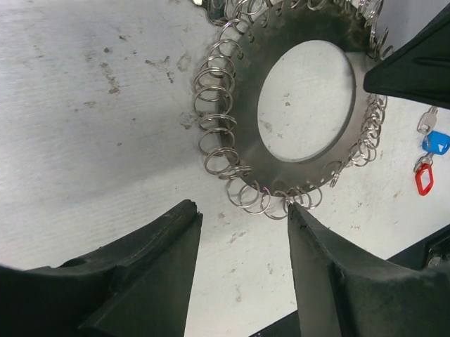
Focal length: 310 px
Aligning the TCP with the blue tag at (x=436, y=142) requires a shift to the right.
The separation between the fingertips and the red tag at (x=424, y=178) measures 273 mm.
To line up with the small silver key at (x=426, y=124), the gripper must shift right.
To be level with the small silver key at (x=426, y=124), the gripper must still advance 146 mm.
